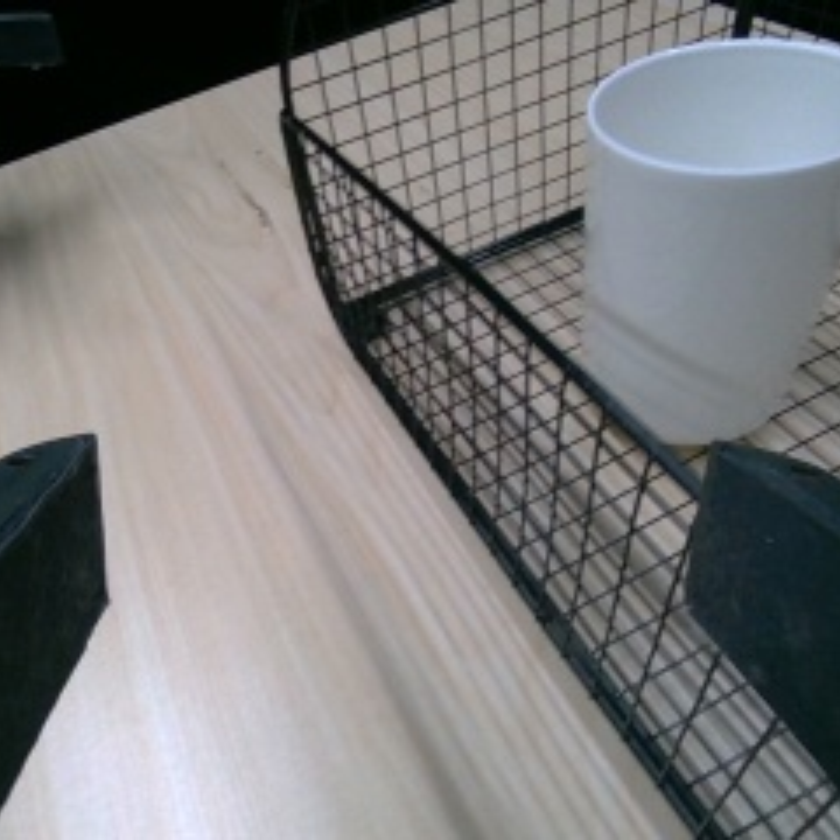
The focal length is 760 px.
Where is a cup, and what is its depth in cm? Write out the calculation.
Position in the image: (722, 229)
Opposite edges: (588, 175), (831, 274)
Size in pixels = sqrt((831 - 588)^2 + (274 - 175)^2) = 262 px
Actual size: about 6.7 cm
Depth = focal length * actual size / size in pixels = 760 * 6.7 / 262 = 19.4 cm
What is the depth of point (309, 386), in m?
0.315
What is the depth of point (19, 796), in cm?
21.9
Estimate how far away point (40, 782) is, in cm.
22.0
